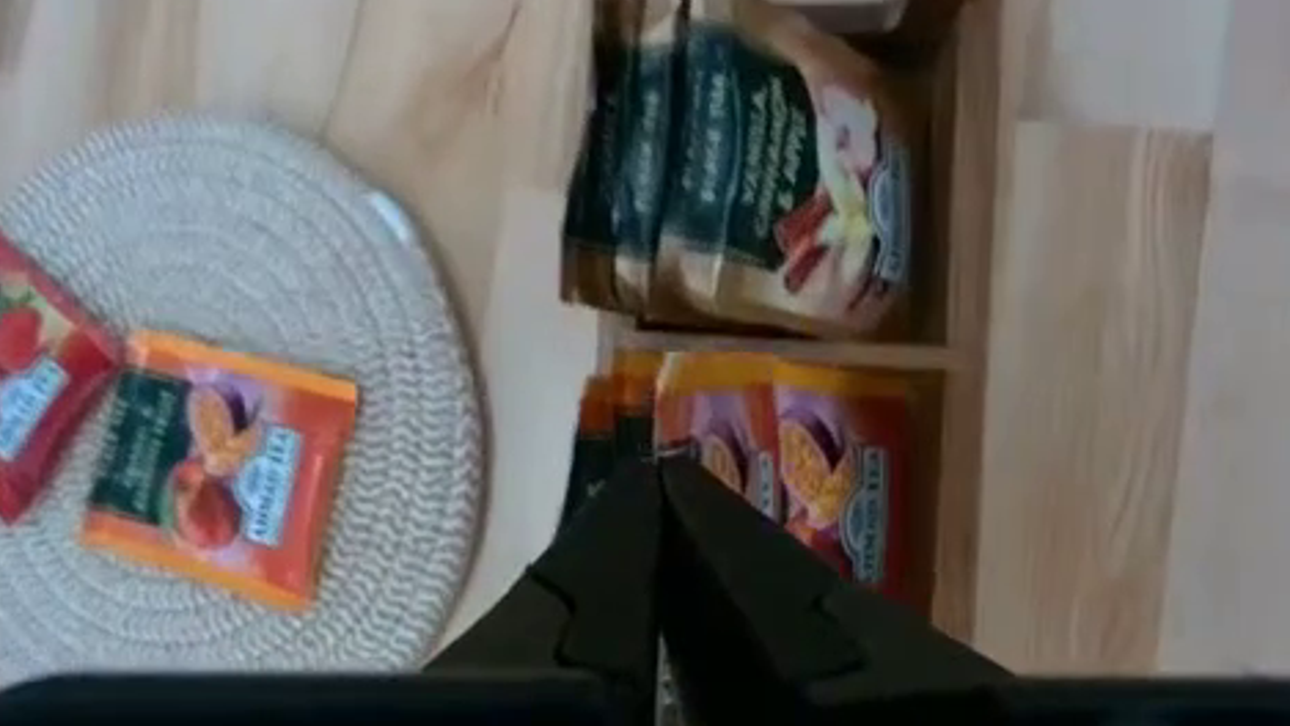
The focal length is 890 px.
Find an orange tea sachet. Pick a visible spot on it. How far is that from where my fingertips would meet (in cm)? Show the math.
Where the fingertips would meet: pixel (663, 505), depth ≈ 11.0 cm
Orange tea sachet: pixel (210, 501), depth ≈ 25.1 cm
Ahead = object depth - fingertip depth = 25.1 - 11.0 = 14.1 cm
Right of the fingertips ≈ -11.5 cm
Down from the fingertips ≈ 2.4 cm
Distance = √(ahead² + right² + down²) = √(14.1² + (-11.5)² + 2.4²) = 18.4 cm
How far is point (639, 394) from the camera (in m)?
0.174
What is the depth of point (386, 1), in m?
0.265
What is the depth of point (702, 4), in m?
0.170
